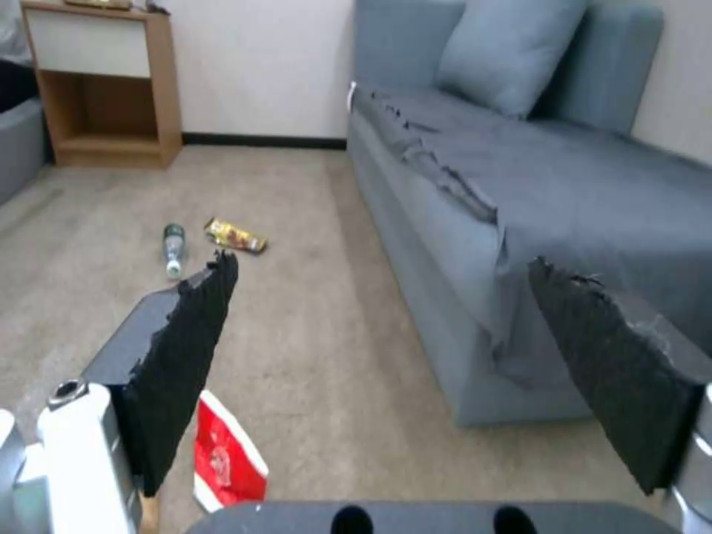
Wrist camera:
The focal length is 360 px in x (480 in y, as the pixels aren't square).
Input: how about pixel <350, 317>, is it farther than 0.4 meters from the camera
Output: yes
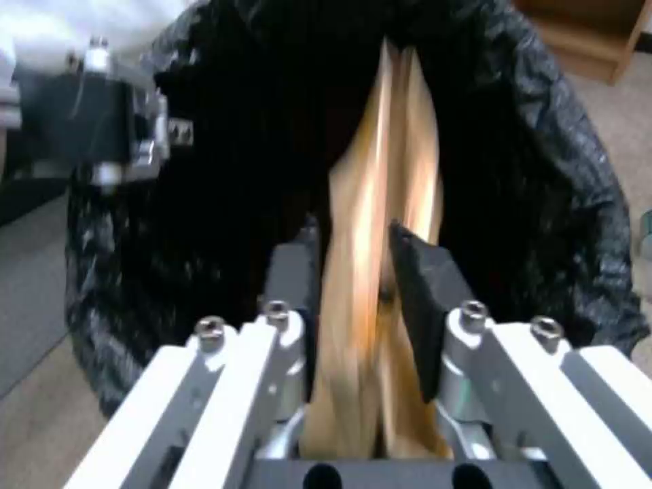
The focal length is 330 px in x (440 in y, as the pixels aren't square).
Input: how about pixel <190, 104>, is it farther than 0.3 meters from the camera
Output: no
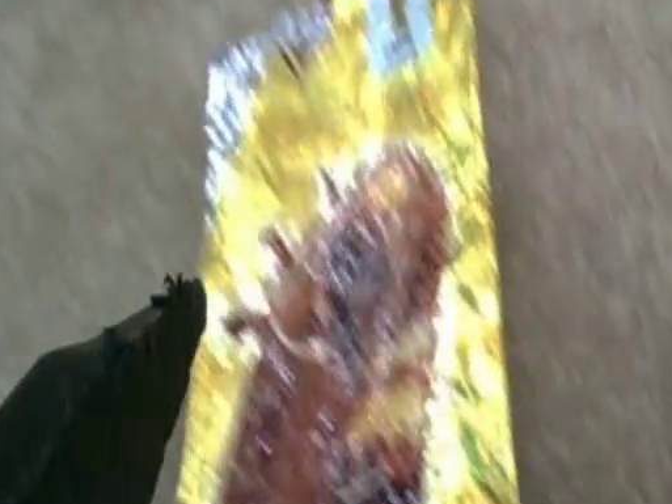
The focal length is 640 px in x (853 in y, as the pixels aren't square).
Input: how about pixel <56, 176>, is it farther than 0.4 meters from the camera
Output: no
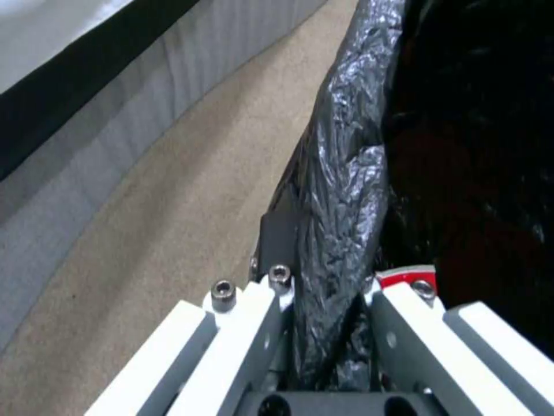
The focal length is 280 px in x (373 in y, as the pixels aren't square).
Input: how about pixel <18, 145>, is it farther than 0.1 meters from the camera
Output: yes
